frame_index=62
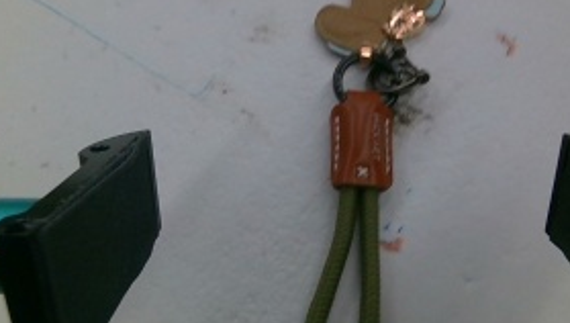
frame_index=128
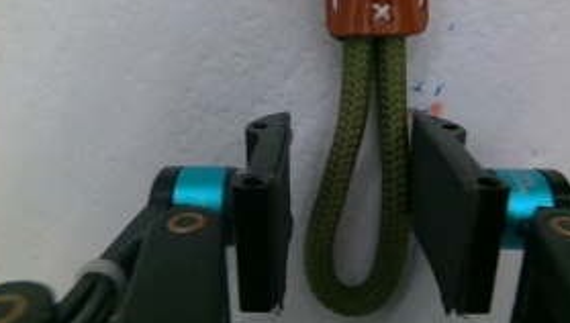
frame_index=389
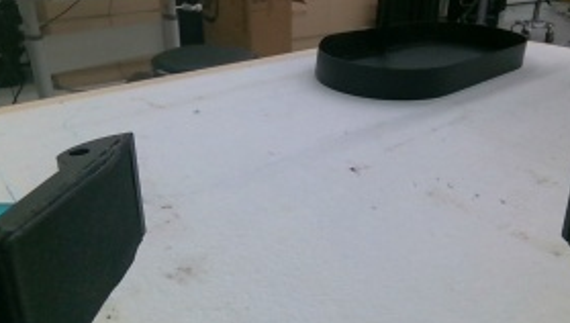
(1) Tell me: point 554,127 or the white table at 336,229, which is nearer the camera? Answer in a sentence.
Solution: Checking point 554,127 against the white table at 336,229, the one with less depth is the white table at 336,229.
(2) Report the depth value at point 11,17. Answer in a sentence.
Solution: The camera sees point 11,17 at a depth of 227.8 centimeters.
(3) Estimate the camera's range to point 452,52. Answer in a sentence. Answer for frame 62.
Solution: The distance from the camera to point 452,52 comes out to 18.4 centimeters.
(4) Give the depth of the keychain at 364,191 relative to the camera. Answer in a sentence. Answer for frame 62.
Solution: Along the camera's viewing axis, the keychain at 364,191 is 16.4 centimeters out.
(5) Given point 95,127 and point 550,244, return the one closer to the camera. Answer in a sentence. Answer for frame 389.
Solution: Between point 95,127 and point 550,244, the one that comes first in depth is point 550,244.
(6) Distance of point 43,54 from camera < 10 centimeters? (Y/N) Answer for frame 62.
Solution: N
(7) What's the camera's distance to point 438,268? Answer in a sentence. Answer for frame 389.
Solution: Along the camera's viewing axis, point 438,268 is 20.1 centimeters out.
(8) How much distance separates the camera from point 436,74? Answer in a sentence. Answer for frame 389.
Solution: The camera is separated from point 436,74 by 39.2 centimeters.
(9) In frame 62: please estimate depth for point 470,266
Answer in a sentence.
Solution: Point 470,266 appears at a camera distance of 15.6 centimeters.
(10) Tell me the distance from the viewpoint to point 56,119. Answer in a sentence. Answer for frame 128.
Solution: The camera is separated from point 56,119 by 12.3 centimeters.
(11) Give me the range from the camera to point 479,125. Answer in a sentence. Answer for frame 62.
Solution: Along the camera's viewing axis, point 479,125 is 17.2 centimeters out.
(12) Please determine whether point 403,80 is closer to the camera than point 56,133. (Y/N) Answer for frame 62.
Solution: Y
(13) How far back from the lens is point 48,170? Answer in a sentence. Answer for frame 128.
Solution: Point 48,170 is at a depth of 12.6 centimeters.
